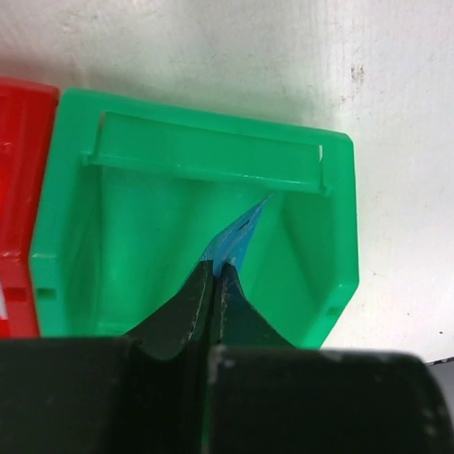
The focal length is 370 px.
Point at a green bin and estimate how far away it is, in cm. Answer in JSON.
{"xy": [102, 196], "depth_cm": 18.1}
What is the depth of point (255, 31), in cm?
15.5
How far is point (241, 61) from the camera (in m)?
0.162
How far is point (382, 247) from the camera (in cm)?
24.3
